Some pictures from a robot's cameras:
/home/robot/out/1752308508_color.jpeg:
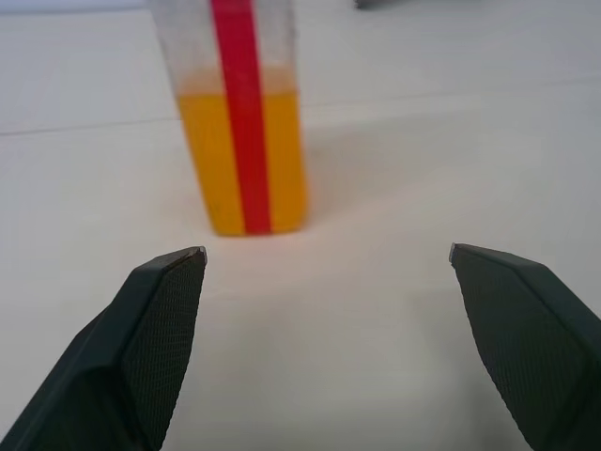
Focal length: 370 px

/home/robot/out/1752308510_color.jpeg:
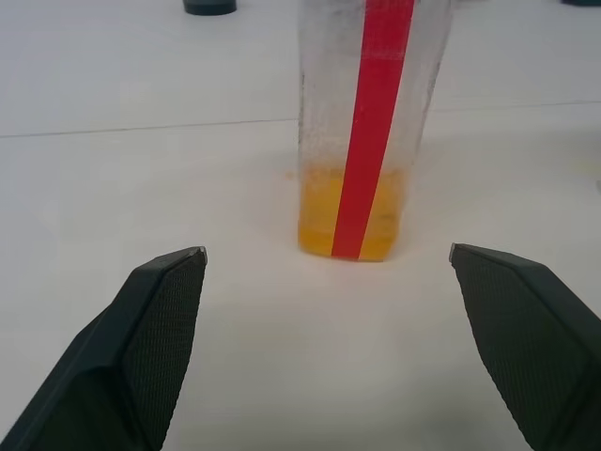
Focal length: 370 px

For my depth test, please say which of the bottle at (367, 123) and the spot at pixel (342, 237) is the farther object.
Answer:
the spot at pixel (342, 237)
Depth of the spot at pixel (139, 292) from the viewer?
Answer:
7.0 cm
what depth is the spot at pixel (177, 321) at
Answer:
7.9 cm
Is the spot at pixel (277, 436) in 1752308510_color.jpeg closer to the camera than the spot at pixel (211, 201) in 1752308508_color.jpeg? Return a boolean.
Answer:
true
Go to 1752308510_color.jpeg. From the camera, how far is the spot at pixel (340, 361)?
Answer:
12.5 cm
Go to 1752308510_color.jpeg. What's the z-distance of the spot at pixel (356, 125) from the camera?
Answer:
12.4 cm
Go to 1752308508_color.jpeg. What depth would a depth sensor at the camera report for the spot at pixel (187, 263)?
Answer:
8.7 cm
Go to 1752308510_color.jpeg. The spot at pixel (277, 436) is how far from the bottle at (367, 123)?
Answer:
9.9 cm
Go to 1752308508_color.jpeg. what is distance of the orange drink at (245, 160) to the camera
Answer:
14.1 cm
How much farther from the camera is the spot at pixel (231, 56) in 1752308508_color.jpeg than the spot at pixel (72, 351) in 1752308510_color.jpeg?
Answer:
5.7 cm
